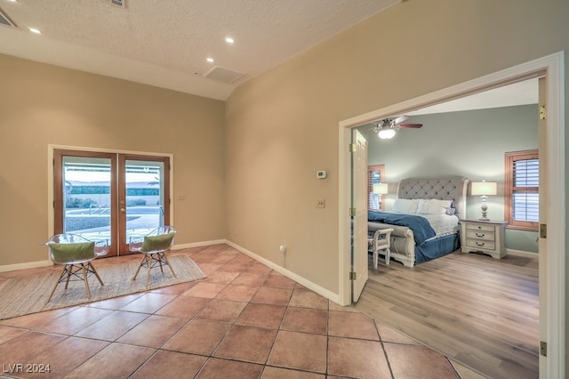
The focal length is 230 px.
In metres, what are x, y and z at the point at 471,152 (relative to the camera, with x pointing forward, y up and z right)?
(5.57, 0.88, 4.49)

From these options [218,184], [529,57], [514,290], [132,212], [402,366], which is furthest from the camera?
[218,184]

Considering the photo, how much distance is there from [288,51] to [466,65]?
7.84 ft

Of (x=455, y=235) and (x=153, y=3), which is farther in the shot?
(x=455, y=235)

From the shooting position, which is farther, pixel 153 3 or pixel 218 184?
pixel 218 184

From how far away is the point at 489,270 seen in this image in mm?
4055

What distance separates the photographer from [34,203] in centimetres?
417

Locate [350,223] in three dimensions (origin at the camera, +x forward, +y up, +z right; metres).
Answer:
(2.87, -0.42, 0.82)

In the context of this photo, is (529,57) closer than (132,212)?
Yes

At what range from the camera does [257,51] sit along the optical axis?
11.5 feet

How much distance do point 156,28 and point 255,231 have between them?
3.53m

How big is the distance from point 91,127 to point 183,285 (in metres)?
3.72

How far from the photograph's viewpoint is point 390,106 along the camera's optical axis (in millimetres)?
2332

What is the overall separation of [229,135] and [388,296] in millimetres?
4702

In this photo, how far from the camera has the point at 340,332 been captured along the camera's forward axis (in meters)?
2.30

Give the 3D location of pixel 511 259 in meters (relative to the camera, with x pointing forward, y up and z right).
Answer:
(4.63, -1.39, 4.53)

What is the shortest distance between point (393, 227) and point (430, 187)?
8.91 feet

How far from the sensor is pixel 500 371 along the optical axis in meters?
1.82

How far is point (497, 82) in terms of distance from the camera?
1.68 metres

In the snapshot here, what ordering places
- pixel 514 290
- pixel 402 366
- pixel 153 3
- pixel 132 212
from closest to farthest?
pixel 402 366 < pixel 153 3 < pixel 514 290 < pixel 132 212

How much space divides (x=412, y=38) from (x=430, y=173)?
5098 mm

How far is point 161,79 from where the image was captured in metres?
5.00

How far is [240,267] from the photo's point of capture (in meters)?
4.19
